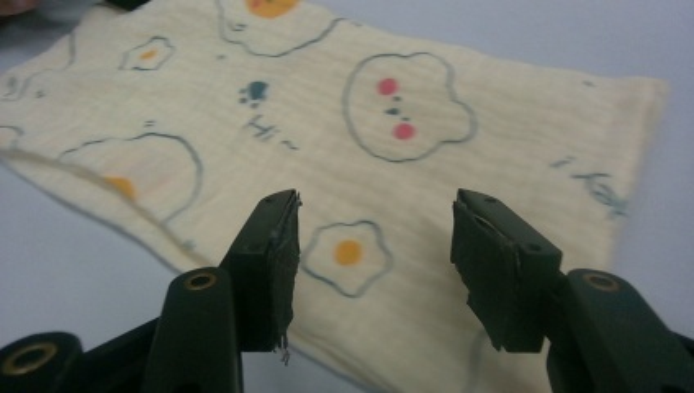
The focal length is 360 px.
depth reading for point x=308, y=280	0.130m.
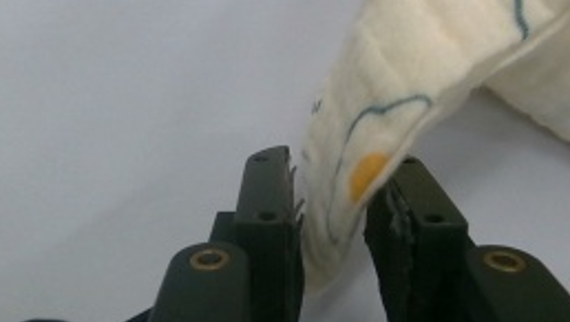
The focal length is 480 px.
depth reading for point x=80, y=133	0.129m.
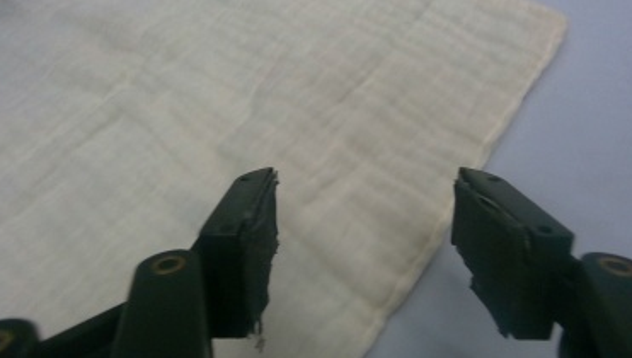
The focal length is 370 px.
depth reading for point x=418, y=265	0.122m.
